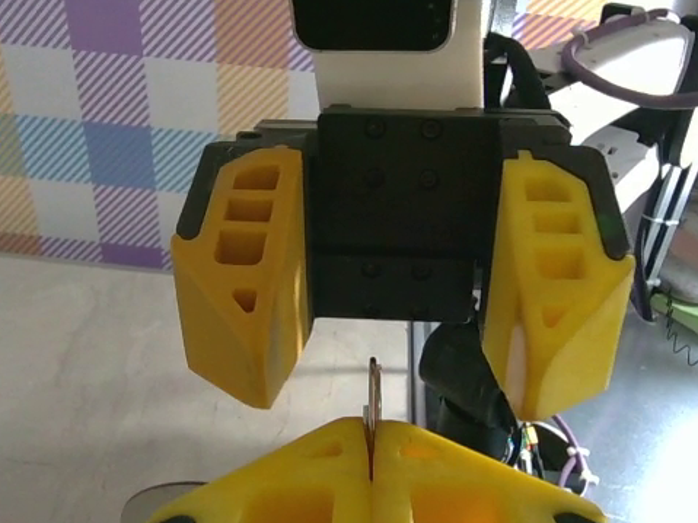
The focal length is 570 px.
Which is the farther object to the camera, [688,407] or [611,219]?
[688,407]

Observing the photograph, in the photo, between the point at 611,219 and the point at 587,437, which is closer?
the point at 611,219

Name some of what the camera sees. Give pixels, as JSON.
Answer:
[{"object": "keyring", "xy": [375, 399]}]

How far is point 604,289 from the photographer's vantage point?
112mm

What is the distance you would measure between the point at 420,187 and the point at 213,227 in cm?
6.6

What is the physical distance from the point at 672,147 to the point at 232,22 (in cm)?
48.1

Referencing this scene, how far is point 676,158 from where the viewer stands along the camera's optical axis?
452 millimetres

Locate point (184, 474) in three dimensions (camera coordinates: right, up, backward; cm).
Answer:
(-13.6, -17.6, -48.4)

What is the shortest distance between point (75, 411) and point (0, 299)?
222mm

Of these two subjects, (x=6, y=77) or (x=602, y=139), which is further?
(x=6, y=77)

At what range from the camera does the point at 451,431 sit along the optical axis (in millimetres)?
458

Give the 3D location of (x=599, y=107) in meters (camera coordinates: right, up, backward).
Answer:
(0.151, 0.093, -0.336)

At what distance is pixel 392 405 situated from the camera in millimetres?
565

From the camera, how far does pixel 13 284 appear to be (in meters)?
0.693

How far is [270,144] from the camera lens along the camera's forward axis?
0.154 meters

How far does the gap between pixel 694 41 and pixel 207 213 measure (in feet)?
1.383

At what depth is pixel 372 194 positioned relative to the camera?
0.556 feet

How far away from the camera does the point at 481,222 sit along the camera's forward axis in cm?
17.1
